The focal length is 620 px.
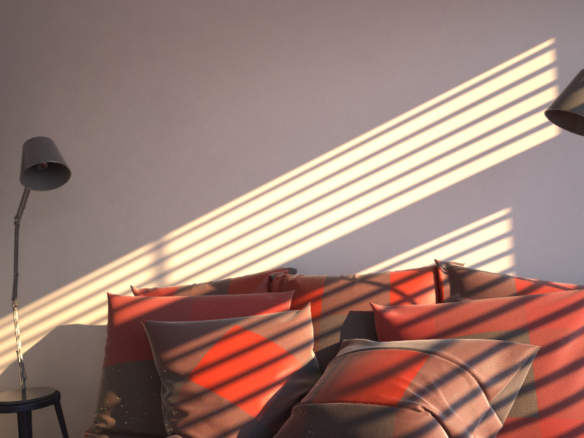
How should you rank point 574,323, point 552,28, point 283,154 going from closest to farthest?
point 574,323, point 552,28, point 283,154

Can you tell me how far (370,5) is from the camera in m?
2.68

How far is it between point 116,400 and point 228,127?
1.32 meters

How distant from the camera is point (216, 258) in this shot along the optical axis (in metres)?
2.86

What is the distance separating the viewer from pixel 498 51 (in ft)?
8.26

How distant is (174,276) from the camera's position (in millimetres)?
2925

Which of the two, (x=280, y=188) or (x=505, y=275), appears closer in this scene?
(x=505, y=275)

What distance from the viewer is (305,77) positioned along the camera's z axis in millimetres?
2752

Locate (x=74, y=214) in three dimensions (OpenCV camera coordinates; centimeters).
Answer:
(-109, -2, 310)

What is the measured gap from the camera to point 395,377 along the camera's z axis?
165 centimetres

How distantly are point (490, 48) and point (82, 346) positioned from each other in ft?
7.64

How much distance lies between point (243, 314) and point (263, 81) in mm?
1097

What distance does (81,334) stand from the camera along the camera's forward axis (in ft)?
10.1

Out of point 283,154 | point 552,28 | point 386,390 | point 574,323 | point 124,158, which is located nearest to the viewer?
point 386,390

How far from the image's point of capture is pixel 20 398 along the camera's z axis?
2.75 metres

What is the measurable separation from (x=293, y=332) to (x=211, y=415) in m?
0.43

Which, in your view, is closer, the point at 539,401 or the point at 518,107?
the point at 539,401

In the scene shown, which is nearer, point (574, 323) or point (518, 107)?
point (574, 323)

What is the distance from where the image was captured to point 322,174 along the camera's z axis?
2.72m

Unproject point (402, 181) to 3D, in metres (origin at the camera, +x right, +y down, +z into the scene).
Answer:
(0.46, -0.15, 2.62)

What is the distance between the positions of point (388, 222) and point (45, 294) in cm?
179

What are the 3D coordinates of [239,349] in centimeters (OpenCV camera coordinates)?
(-17, 43, 204)

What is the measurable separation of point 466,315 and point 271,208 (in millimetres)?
1087
